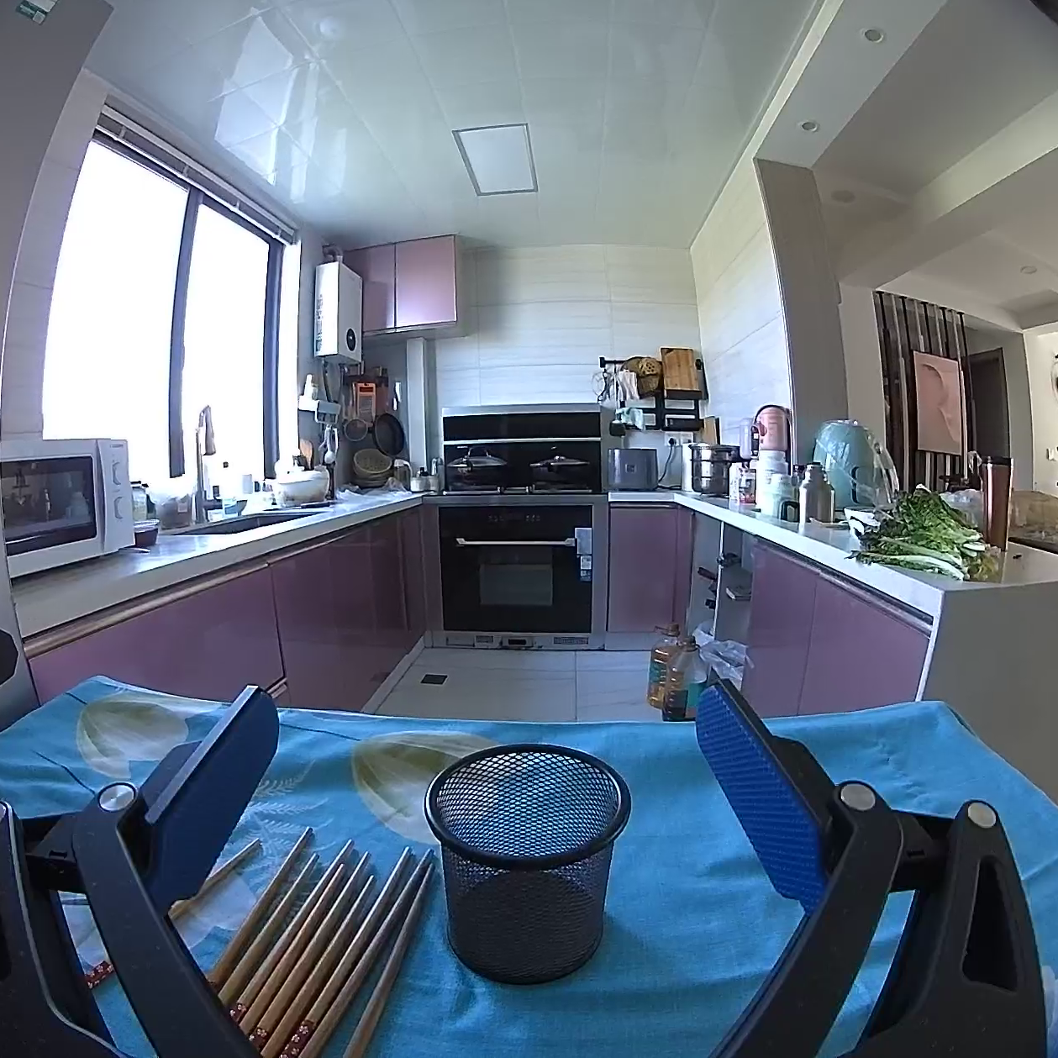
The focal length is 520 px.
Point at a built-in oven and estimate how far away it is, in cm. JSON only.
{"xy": [520, 562], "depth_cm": 255.9}
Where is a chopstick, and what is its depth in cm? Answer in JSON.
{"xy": [244, 934], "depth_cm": 19.7}
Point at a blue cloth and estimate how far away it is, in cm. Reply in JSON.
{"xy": [697, 927], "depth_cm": 20.2}
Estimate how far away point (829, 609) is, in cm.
85.5
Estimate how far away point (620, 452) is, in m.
2.56
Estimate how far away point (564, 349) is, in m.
2.90
